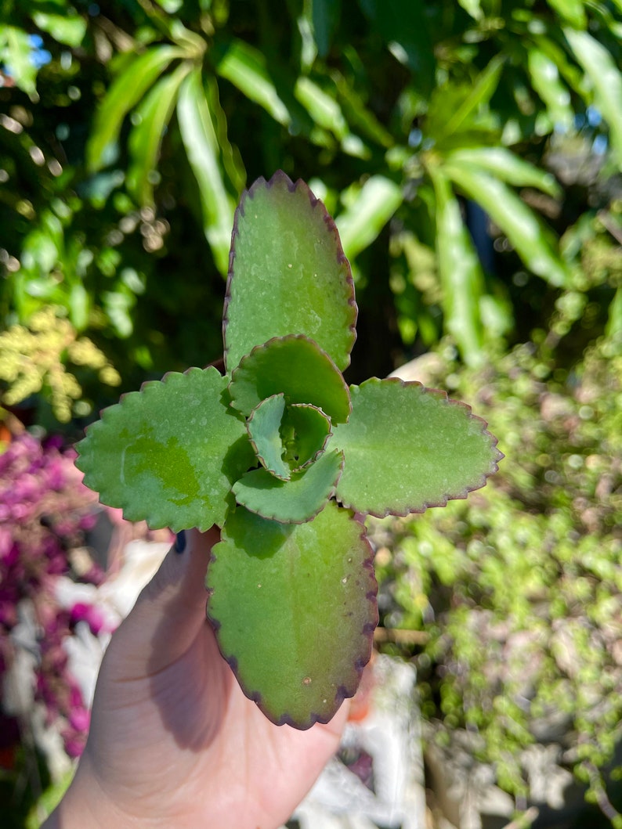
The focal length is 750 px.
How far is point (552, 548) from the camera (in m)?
0.591
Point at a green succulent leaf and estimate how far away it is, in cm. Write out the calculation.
Pixel: (294, 610)
Edge pixels: (284, 524), (305, 728)
Span in pixels = √((305 - 284)² + (728 - 524)²) = 205 px
True span ≈ 6.5 cm
Distance = focal length × true span / span in pixels = 750 × 6.5 / 205 = 23.8 cm
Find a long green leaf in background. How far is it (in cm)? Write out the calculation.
Pixel: (206, 166)
Edge pixels: (187, 76), (226, 273)
Span in pixels = √((226 - 187)² + (273 - 76)²) = 201 px
True span ≈ 13.3 cm
Distance = focal length × true span / span in pixels = 750 × 13.3 / 201 = 49.6 cm
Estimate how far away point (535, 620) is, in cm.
58.8
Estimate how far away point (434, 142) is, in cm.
55.1
